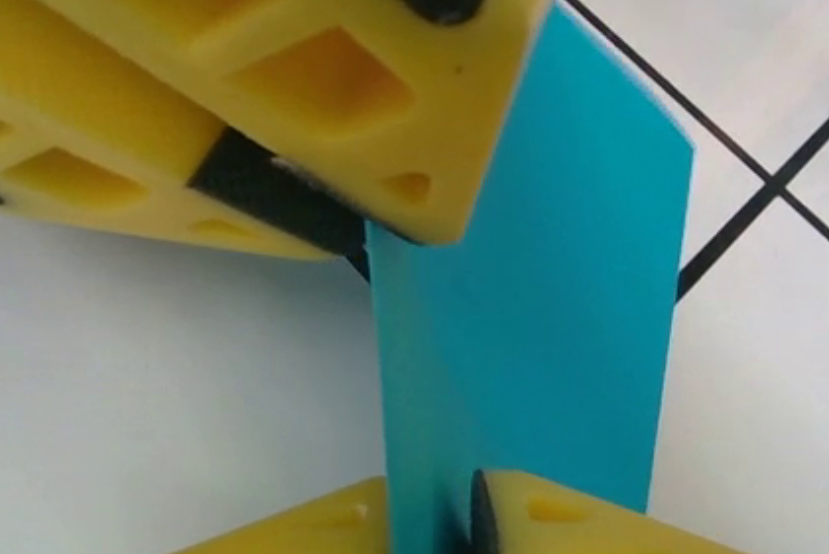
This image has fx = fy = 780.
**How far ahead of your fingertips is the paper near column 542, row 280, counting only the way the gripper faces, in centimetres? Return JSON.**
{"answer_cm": 5.0}

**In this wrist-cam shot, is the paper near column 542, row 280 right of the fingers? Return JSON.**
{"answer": true}

